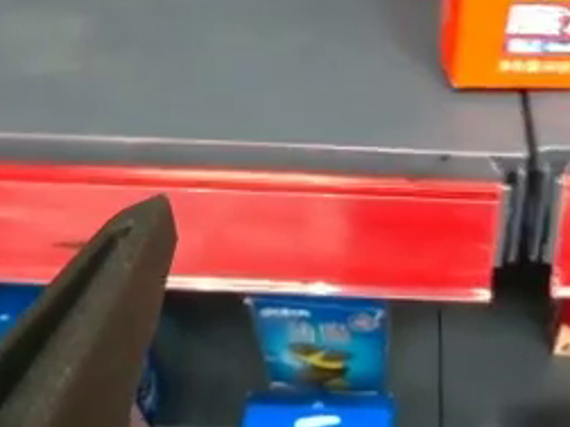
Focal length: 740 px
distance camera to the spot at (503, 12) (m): 0.21
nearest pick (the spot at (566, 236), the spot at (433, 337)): spot at (566, 236)
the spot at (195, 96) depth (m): 0.25
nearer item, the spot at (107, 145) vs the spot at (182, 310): spot at (107, 145)
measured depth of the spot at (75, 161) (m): 0.25
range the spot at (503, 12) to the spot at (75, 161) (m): 0.14
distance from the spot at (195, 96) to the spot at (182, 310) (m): 0.44
